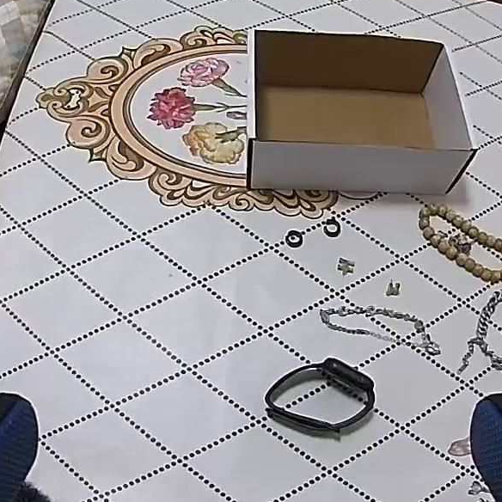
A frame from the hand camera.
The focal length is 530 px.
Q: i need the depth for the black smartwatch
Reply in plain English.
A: It's roughly 367 mm from the lens.
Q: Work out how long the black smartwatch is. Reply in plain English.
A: Estimated 79 mm.
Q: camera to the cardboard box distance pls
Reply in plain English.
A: I'd estimate 471 mm.
